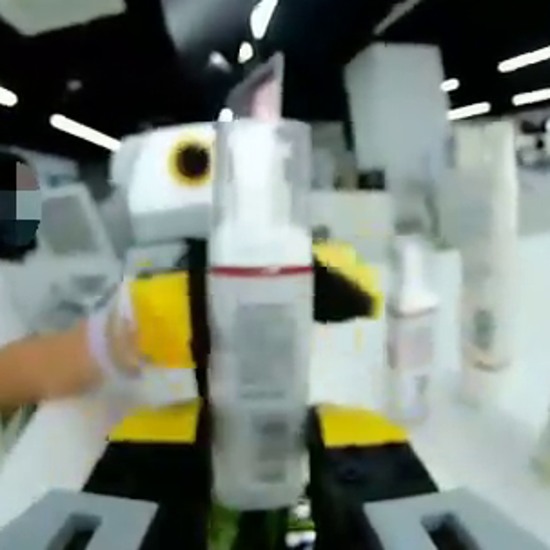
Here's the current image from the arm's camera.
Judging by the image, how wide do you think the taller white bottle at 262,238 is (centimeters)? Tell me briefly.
Around 2.6 cm, I'd say.
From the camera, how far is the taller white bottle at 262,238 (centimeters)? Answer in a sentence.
Its depth is about 9.3 cm.
